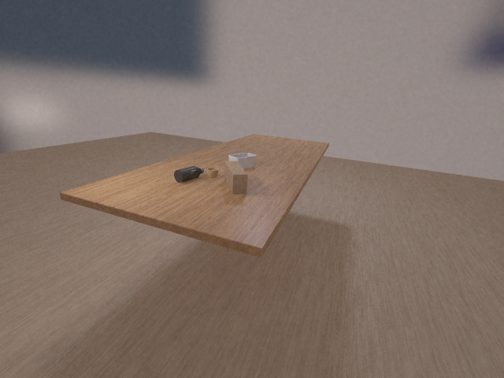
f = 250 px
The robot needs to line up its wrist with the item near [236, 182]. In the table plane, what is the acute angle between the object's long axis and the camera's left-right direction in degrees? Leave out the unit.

75

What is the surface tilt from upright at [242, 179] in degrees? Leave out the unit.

0

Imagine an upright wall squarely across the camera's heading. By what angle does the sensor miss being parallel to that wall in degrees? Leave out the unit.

20

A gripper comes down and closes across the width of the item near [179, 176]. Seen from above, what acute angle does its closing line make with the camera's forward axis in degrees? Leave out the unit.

55

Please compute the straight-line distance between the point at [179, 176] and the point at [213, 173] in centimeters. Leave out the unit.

15.5

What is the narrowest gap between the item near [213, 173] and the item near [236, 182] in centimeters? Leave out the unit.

3.1

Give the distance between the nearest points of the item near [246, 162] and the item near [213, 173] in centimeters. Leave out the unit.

15.2

